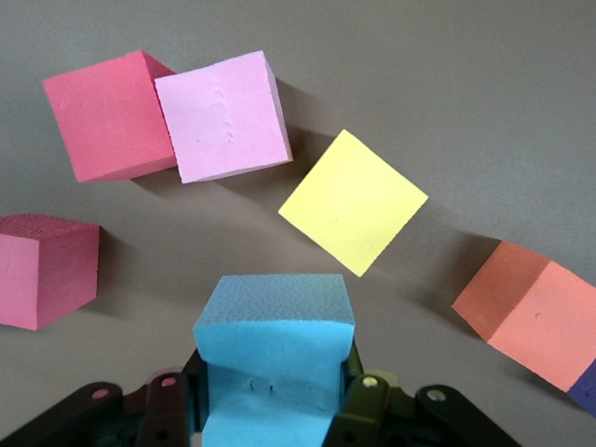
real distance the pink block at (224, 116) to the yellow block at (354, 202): 87 mm
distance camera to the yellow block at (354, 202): 204 mm
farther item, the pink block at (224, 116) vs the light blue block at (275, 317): the pink block
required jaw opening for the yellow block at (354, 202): 61 mm
